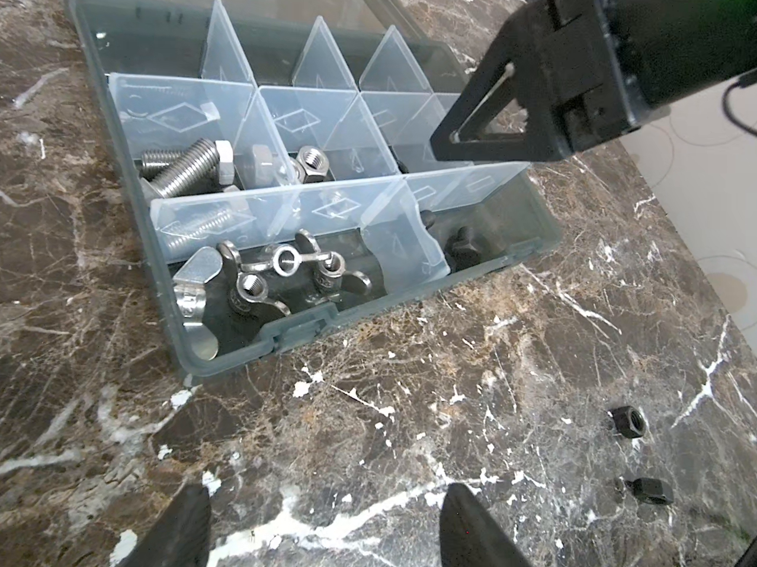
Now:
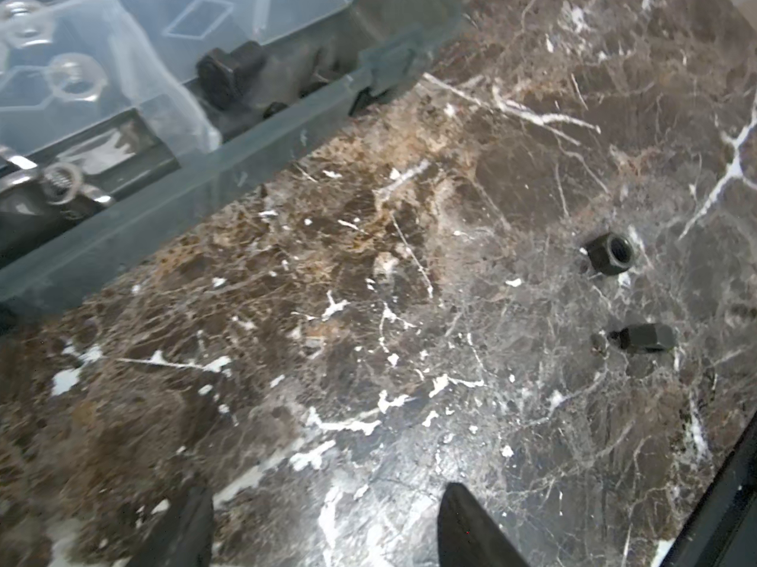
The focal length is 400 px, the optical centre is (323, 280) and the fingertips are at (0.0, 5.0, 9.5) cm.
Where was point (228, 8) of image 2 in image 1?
[432, 192]
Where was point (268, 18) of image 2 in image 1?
[441, 200]
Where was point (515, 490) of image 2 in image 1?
out of view
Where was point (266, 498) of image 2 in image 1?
[409, 518]
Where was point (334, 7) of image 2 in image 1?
[471, 202]
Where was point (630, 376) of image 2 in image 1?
[639, 518]
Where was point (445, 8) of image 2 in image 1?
[548, 229]
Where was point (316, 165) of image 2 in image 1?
[451, 297]
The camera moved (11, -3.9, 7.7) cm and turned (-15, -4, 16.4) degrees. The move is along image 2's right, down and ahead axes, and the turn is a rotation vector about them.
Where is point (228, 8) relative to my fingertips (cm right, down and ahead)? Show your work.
Match in image 1: (432, 192)
Lens distortion: small
Without the rotation = (432, 192) rotated by (15, 4, -16.4) degrees = (427, 34)
Parallax in x = 427 − 228 = 199 px
Pixels from centre = 427 − 323 = 104 px
Depth = (focal length × move right − pixels from centre × move ahead) ÷ parallax = (400 × 11 − 104 × 7.7) ÷ 199 = (4400 − 800.8) ÷ 199 = 3599.2 ÷ 199 = 18.1 cm
Right of the camera ≈ -4.3 cm
Down from the camera ≈ -11.6 cm
Offset = (right, down, depth) − fingertips = (-4.3, -11.6, 18.1) − (0.0, 5.0, 9.5) = (-4.3, -16.6, 8.6) cm
Between the fingers? no
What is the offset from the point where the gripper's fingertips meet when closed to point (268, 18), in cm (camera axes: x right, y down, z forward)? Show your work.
Match in image 1: (441, 200)
Lens distortion: small
Without the rotation = (441, 200) rotated by (15, 4, -16.4) degrees = (439, 40)
Parallax in x = 439 − 268 = 171 px
Pixels from centre = 439 − 323 = 116 px
Depth = (focal length × move right − pixels from centre × move ahead) ÷ parallax = (400 × 11 − 116 × 7.7) ÷ 171 = (4400 − 893.2) ÷ 171 = 3506.8 ÷ 171 = 20.5 cm
Right of the camera ≈ -2.8 cm
Down from the camera ≈ -12.6 cm
Offset = (right, down, depth) − fingertips = (-2.8, -12.6, 20.5) − (0.0, 5.0, 9.5) = (-2.8, -17.6, 11.0) cm
Between the fingers? no
